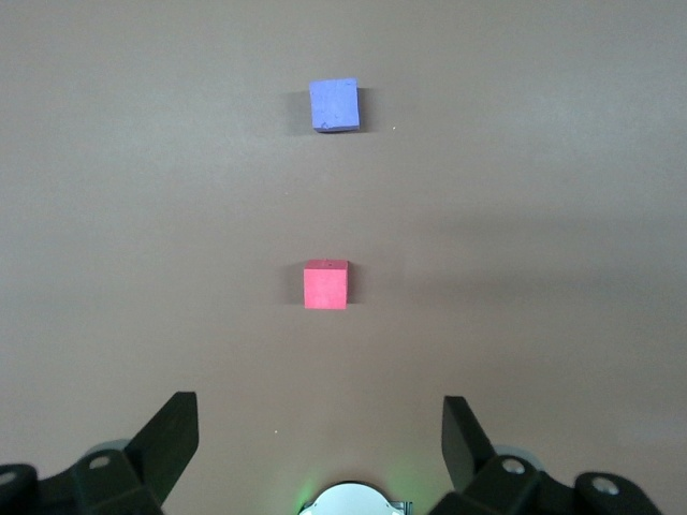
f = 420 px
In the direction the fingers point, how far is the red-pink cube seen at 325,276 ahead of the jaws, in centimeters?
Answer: roughly 42.5 cm
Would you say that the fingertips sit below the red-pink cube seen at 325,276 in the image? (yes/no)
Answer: yes
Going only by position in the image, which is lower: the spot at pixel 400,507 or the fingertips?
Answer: the spot at pixel 400,507
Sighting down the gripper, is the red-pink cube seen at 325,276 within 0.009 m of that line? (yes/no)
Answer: no
